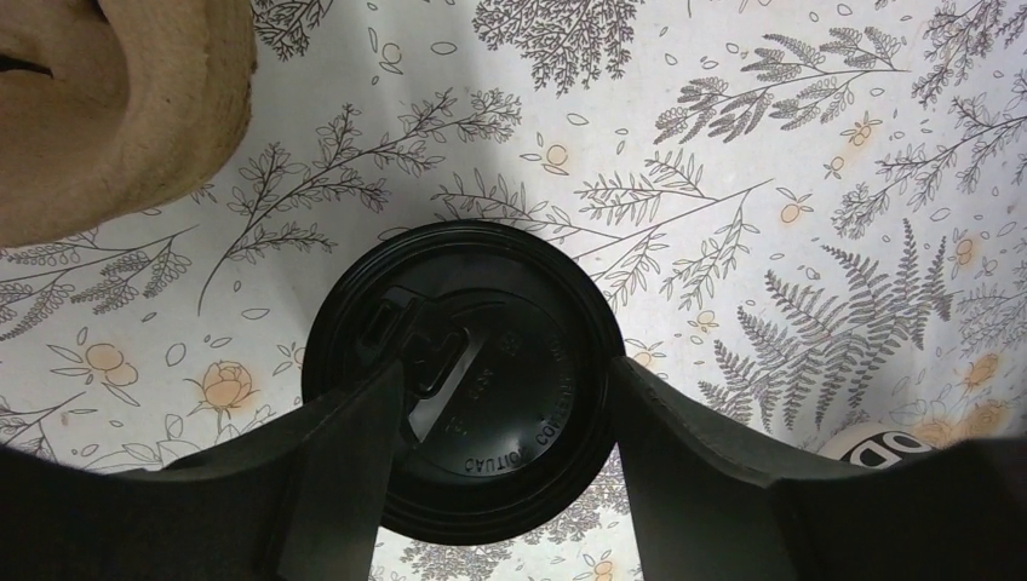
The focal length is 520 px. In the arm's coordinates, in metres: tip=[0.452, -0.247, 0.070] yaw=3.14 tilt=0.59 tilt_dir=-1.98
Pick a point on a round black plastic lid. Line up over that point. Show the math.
Round black plastic lid: at (514, 345)
Where the gripper would land: (507, 359)
Gap right in the picture ≈ 0.002 m
Gap up in the picture ≈ 0.003 m
Picture right, in the arm's axes = (cos(yaw), sin(yaw)) = (cos(3.14), sin(3.14)) = (-1.000, 0.002)
Picture up, in the arm's axes = (-sin(yaw), cos(yaw)) = (-0.002, -1.000)
Move = gap right · picture right + gap up · picture up = 0.002 · (-1.000, 0.002) + 0.003 · (-0.002, -1.000) = (-0.002, -0.003) m
New position = tip + move = (0.452, -0.247) + (-0.002, -0.003) = (0.450, -0.250) m
Length of the move = √((-0.002)² + (-0.003)²) = 0.004 m
Lined up before moving (within 0.02 m)? 0.004 < 0.02, so yes
